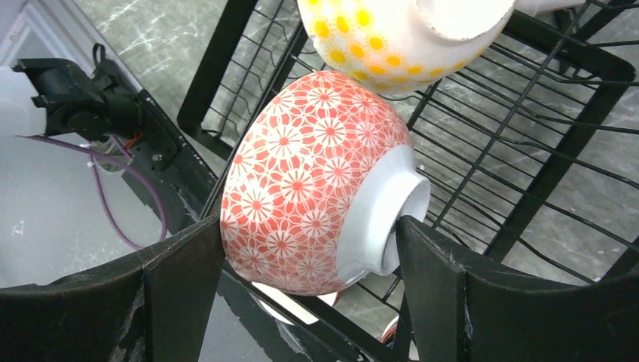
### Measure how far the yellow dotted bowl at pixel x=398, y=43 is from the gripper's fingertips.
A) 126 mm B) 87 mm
B

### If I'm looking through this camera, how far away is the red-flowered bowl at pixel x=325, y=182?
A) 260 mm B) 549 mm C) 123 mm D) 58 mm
C

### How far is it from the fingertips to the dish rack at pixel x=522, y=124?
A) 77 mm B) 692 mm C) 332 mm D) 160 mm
C

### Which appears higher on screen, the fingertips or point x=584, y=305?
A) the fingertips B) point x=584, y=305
A

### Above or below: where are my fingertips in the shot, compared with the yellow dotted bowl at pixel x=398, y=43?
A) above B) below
B

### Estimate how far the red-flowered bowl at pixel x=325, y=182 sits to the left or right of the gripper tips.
right 6 mm

